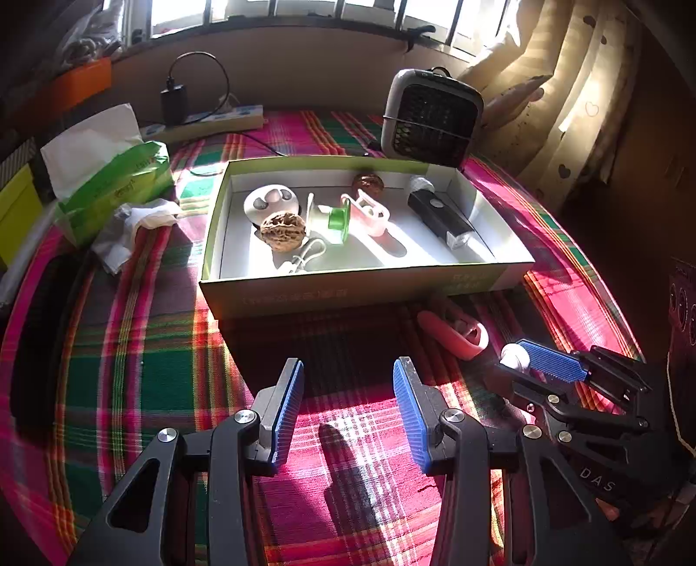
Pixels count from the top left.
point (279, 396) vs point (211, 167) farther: point (211, 167)
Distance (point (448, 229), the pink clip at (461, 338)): 99 mm
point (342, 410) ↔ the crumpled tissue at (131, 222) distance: 211 mm
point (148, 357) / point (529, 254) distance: 285 mm
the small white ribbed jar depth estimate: can't see any small white ribbed jar
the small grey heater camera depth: 254 mm
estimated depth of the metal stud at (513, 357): 143 mm
